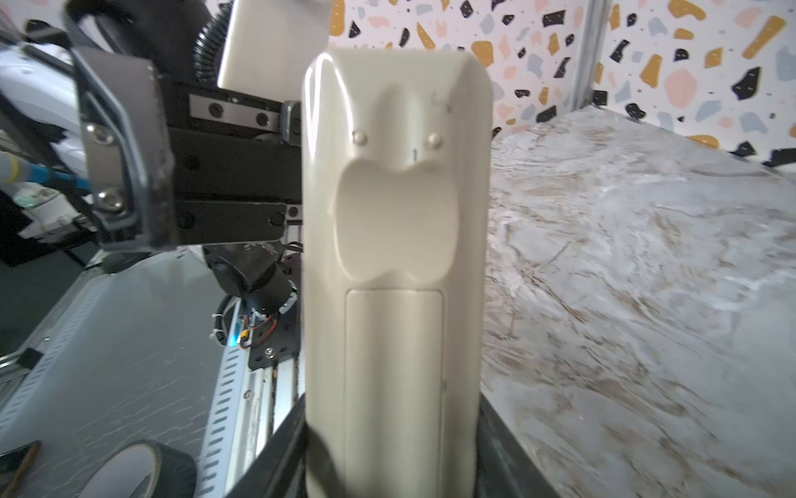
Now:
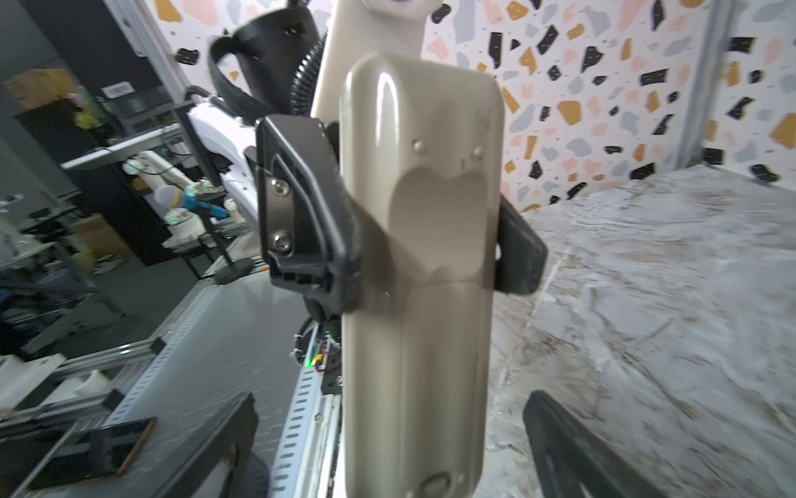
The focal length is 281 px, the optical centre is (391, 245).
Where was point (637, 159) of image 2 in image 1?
[541, 103]
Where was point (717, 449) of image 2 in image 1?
[599, 342]
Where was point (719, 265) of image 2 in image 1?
[603, 192]
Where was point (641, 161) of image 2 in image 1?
[545, 104]
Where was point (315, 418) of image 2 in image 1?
[245, 396]
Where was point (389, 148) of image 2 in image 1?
moved
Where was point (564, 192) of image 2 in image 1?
hidden
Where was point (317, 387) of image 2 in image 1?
[244, 364]
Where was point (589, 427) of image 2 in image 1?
[506, 346]
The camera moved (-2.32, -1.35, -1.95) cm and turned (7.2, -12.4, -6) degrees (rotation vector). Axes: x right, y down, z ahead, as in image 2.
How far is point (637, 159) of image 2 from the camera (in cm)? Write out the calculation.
In image 1: (541, 103)
Lens distortion: small, but non-square pixels can throw off triangulation
Estimated depth: about 65.4 cm
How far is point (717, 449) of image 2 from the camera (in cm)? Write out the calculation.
In image 1: (599, 342)
Lens distortion: small, but non-square pixels can throw off triangulation
Estimated depth: about 25.0 cm
